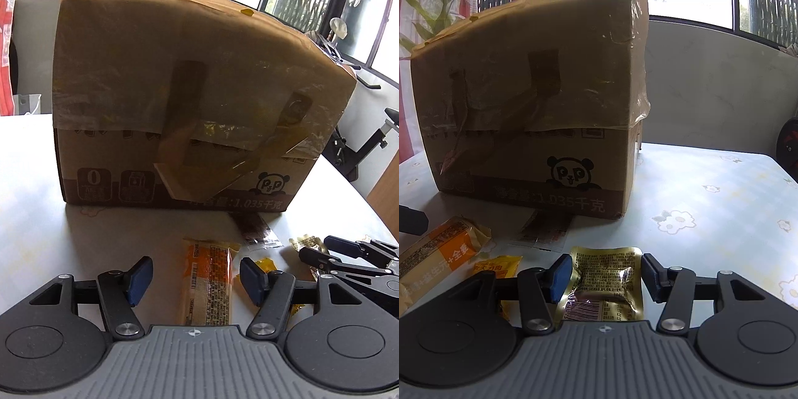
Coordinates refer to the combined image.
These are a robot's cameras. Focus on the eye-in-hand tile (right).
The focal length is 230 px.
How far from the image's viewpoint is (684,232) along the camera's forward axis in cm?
21.8

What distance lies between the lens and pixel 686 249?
0.200 metres

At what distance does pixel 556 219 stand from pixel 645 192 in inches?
4.62

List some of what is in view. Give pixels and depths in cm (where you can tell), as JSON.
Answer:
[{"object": "table", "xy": [714, 221], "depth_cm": 23.1}, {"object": "gold foil snack packet", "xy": [607, 284], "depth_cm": 13.2}, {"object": "small yellow packet", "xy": [498, 267]}, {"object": "dark brown sachet", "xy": [542, 230], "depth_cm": 22.8}]

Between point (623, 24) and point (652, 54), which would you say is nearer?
point (623, 24)

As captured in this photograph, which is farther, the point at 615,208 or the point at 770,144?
the point at 770,144

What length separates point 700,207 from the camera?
254mm

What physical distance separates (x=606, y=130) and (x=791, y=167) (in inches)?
62.67

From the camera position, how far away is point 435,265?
0.159 m

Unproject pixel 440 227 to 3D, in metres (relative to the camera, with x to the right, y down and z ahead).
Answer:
(-0.157, 0.027, 0.188)

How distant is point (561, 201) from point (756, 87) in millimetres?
1699

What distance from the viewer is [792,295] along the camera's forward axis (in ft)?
0.443

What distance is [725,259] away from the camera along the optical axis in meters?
0.183

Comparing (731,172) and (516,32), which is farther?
(731,172)

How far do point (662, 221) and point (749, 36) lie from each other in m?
1.795

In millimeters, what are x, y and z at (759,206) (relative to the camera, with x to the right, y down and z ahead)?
(212, 9, 249)

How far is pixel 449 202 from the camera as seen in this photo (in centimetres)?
28.0

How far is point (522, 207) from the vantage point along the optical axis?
264mm
